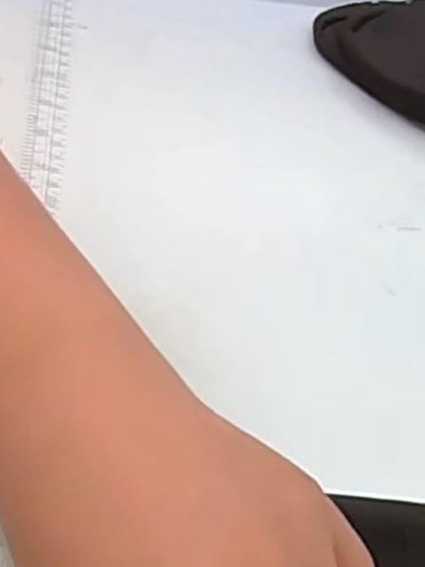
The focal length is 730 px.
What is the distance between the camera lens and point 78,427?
0.663 feet

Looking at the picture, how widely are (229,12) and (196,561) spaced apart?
38.9 cm

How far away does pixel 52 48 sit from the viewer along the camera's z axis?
1.403 feet

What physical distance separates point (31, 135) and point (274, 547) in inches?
10.29

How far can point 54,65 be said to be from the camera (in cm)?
41.6

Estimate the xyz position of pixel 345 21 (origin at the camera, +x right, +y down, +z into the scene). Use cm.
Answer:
(8.8, -17.3, 46.7)

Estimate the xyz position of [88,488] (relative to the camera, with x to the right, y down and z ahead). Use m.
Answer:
(-0.032, 0.052, 0.196)

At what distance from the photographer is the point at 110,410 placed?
0.208 metres

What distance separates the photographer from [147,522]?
191 millimetres

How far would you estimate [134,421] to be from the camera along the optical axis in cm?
20.7

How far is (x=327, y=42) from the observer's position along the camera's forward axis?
18.21 inches

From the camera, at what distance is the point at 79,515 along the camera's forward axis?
195 mm

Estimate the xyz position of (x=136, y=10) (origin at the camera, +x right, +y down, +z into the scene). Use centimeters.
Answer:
(-5.0, -18.0, 46.7)

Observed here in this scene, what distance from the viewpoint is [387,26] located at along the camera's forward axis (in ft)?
1.546

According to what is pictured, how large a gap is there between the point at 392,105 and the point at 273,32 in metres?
0.092

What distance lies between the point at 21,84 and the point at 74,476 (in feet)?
0.905
